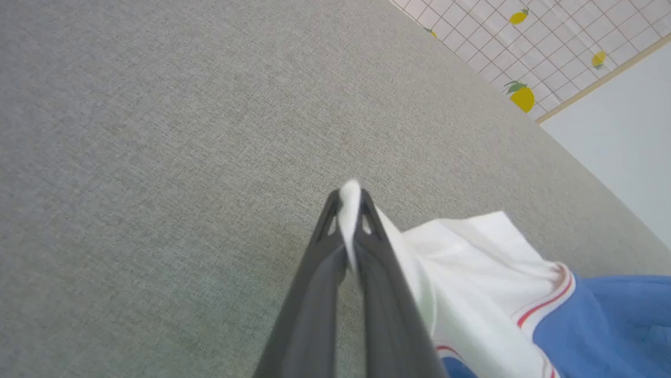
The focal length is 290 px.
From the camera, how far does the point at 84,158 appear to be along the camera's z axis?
0.13m

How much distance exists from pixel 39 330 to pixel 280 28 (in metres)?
0.23

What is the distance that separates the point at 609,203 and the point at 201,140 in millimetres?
542

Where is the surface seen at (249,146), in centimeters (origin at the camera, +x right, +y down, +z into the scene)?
(-5.1, -2.5, 16.8)

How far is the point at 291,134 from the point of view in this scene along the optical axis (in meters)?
0.18

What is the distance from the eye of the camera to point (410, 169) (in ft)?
0.71

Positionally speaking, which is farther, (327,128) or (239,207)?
(327,128)

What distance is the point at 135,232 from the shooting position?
0.13 meters

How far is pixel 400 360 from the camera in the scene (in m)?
0.06

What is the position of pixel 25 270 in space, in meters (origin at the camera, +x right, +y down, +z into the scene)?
(-0.126, 0.033, 0.111)

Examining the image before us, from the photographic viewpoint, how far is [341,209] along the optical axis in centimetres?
8.9

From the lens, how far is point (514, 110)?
0.38m

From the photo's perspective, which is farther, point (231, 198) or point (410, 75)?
point (410, 75)

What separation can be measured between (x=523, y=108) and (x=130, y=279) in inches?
41.67

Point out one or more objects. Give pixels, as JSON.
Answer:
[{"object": "white sleeve", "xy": [480, 253]}]

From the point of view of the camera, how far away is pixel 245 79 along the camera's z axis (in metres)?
0.19

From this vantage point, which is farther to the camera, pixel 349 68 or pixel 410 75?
pixel 410 75
